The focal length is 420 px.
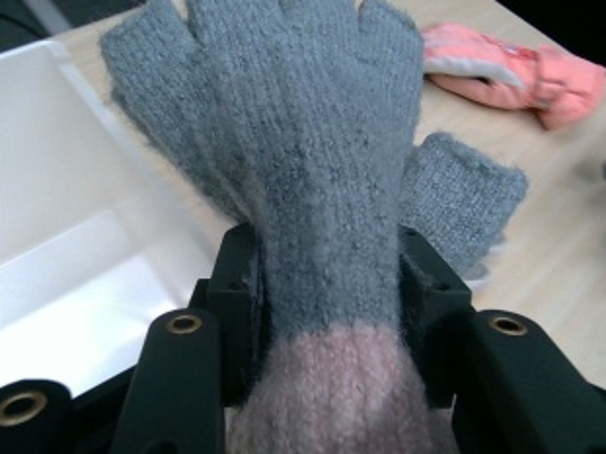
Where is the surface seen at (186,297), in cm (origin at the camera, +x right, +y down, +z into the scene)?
(-8.3, 5.0, 29.5)

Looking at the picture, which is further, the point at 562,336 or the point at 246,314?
the point at 562,336

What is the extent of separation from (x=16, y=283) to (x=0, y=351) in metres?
0.046

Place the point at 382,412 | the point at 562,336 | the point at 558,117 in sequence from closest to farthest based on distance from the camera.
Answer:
the point at 382,412 → the point at 562,336 → the point at 558,117

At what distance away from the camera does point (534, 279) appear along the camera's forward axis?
0.358 metres

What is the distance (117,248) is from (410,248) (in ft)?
0.866

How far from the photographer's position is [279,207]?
0.295 feet

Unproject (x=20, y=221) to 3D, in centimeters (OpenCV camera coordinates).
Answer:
(-19.1, -0.4, 27.5)

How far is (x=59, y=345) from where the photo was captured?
0.268m

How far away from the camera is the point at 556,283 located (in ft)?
1.180

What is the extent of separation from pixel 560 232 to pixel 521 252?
0.163ft

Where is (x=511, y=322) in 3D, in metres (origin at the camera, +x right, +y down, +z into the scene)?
(0.036, 0.017, 0.075)

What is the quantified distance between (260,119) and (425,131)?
0.361 meters

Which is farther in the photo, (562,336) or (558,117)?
(558,117)

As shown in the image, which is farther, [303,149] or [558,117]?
[558,117]

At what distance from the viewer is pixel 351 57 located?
110 millimetres

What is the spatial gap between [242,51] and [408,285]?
6.5cm

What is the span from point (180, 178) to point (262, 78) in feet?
0.889

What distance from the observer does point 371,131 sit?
96mm

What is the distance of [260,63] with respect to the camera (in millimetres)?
97

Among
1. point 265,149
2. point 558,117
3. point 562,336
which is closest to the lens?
point 265,149

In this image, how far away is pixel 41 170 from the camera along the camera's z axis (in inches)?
10.40

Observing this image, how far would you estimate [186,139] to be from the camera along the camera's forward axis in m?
0.102
